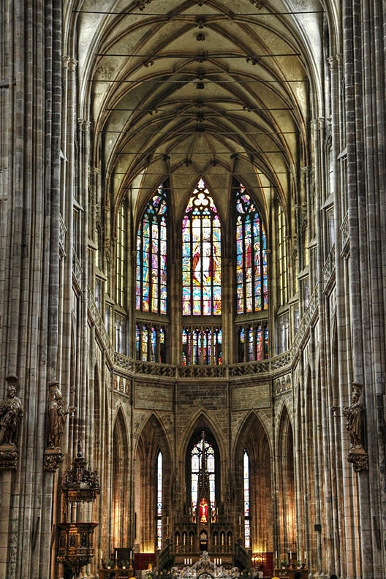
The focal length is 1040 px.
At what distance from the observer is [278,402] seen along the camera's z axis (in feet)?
168

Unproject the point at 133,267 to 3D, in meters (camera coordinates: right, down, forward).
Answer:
(-3.11, -1.16, 54.07)

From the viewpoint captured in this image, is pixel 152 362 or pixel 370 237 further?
pixel 152 362

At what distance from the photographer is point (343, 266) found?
32.0 m

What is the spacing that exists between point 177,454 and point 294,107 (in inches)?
745

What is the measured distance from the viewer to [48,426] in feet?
88.3

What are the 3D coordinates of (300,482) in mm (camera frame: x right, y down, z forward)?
(4733, 8545, 45721)

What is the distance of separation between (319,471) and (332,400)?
504 cm

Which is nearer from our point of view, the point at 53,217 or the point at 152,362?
the point at 53,217

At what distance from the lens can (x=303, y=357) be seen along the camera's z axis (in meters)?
45.6

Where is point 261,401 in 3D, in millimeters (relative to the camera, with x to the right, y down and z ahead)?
(3458, 5676, 52375)

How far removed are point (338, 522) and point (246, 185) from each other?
2479cm

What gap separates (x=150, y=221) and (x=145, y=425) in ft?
36.6

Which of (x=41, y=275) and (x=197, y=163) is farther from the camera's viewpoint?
(x=197, y=163)

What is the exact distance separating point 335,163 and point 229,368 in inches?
874

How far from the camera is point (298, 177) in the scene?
4784cm

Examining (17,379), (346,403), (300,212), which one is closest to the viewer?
(17,379)

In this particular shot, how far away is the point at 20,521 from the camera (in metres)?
25.4

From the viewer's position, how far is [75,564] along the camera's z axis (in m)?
29.3

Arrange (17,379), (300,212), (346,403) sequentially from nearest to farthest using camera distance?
(17,379) < (346,403) < (300,212)

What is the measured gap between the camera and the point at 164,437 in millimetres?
53123

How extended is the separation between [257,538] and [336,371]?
18449 mm

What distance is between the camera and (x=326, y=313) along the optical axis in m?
37.8
